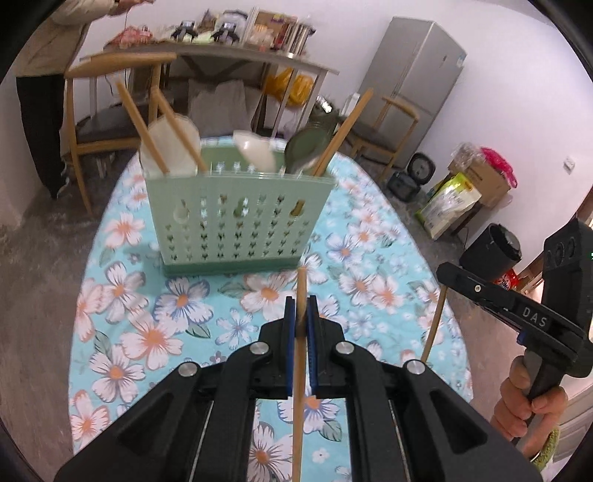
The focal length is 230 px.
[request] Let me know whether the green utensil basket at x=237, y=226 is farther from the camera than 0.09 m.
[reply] Yes.
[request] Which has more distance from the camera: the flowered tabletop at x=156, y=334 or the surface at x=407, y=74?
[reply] The surface at x=407, y=74, by depth.
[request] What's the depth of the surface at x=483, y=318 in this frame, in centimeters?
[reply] Somewhere near 116.1 cm.
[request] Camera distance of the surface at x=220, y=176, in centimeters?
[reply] Looks like 17.6 cm.
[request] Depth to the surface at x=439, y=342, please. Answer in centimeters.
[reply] The depth is 29.7 cm.
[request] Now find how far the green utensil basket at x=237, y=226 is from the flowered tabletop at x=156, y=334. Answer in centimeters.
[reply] It comes to 14.6 cm.
